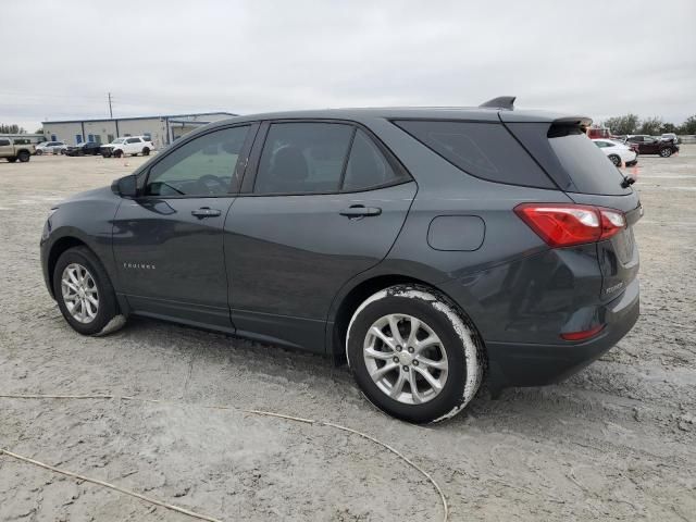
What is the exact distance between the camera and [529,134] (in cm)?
279

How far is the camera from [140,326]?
15.2 feet

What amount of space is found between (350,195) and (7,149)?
136ft

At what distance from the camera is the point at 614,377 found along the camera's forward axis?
11.8 ft

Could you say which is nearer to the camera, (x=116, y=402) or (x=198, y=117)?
(x=116, y=402)

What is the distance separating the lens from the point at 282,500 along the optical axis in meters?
2.41

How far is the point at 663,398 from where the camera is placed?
330 cm

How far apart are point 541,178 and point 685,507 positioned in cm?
154

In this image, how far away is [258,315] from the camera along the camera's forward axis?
11.4ft

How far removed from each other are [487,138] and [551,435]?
156 centimetres

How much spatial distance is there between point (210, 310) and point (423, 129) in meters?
1.80

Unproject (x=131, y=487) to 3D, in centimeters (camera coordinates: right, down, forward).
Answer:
(-96, 100, 250)

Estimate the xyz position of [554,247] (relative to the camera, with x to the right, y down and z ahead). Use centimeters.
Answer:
(94, -6, 258)

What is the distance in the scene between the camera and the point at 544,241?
102 inches

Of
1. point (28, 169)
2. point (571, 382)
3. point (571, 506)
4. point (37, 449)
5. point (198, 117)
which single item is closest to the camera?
point (571, 506)

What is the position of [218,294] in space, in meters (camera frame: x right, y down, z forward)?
(-0.84, 0.21, 3.63)

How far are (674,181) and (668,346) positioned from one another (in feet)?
56.8

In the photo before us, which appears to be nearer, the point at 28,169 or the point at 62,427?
the point at 62,427

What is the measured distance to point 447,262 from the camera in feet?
9.04

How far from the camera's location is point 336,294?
314 cm

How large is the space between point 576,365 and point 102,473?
7.45 feet

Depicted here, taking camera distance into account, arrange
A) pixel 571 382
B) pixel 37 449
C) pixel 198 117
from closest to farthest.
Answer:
pixel 37 449
pixel 571 382
pixel 198 117
